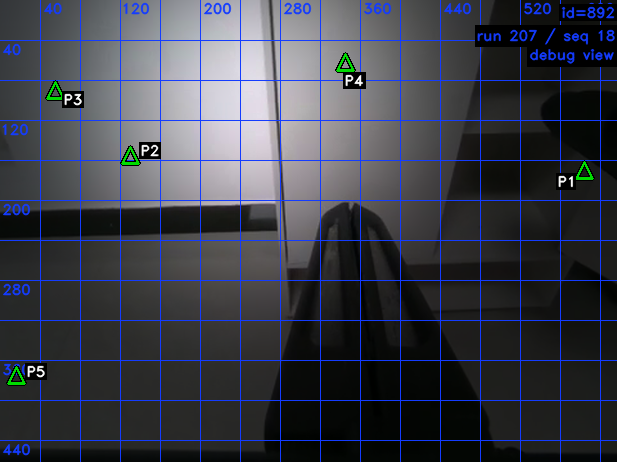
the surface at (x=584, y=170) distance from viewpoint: 21.9 inches
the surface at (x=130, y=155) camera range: 28.1 inches
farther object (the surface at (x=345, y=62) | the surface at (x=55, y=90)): the surface at (x=55, y=90)
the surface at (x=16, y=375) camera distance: 23.8 inches
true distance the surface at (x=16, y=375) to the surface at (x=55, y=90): 16.8 inches
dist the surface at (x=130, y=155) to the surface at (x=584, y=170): 27.3 inches
